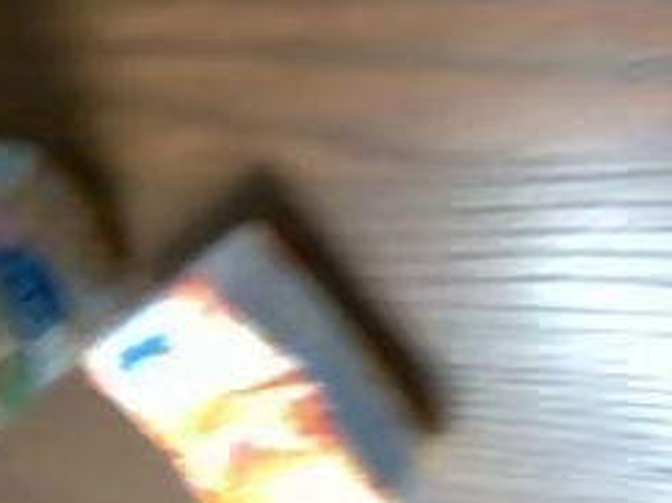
A string stretched from pixel [4, 103] to pixel [355, 62] would measure 10.5 cm.
Taking depth into account, pixel [200, 45] and pixel [485, 396] are 10.3 cm apart.
Going straight from pixel [84, 462] to pixel [45, 333] covers 9.2 cm.
Pixel [84, 462] appears at a camera distance of 28.8 cm.
The camera is separated from pixel [485, 396] by 20.9 cm.
Seen from the camera, pixel [45, 333] lies at a depth of 21.2 cm.
The range from the camera to pixel [396, 501] is 20.1 cm.
From the viewpoint of this photo, pixel [355, 62] is 18.9 cm away.
